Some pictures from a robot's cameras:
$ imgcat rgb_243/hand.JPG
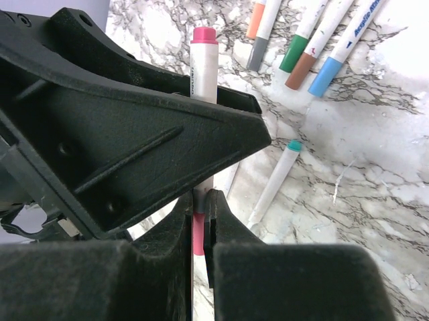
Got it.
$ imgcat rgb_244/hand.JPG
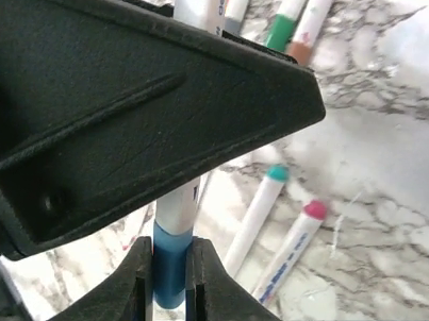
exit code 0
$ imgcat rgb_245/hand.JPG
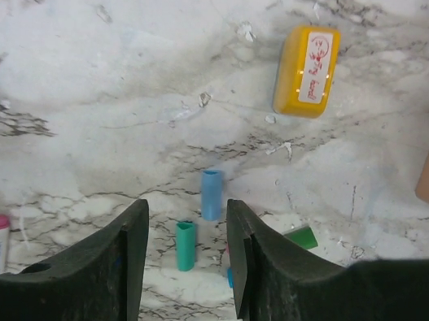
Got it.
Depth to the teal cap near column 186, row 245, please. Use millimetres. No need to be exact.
It's 204 mm away.
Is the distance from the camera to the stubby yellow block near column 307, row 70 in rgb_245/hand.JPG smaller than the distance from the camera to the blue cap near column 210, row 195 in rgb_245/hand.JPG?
Yes.
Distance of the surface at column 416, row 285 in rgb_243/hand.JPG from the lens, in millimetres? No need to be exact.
178 mm.
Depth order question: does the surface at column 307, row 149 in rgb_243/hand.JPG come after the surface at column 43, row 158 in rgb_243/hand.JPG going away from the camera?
Yes.
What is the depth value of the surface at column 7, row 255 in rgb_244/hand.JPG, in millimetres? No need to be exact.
I'd say 96 mm.
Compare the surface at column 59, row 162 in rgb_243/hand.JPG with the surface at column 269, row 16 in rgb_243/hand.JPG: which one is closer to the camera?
The closer one is the surface at column 59, row 162 in rgb_243/hand.JPG.
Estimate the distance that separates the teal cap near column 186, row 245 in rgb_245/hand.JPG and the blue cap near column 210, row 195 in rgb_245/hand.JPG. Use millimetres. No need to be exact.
Close to 38 mm.
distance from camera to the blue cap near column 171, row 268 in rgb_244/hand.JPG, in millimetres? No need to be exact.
Roughly 131 mm from the viewpoint.
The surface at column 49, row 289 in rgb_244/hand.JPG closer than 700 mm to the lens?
Yes.
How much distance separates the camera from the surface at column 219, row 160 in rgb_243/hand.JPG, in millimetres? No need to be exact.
Roughly 110 mm.
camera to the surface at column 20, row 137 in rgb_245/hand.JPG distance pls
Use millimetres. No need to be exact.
The camera is 208 mm from the surface at column 20, row 137 in rgb_245/hand.JPG.
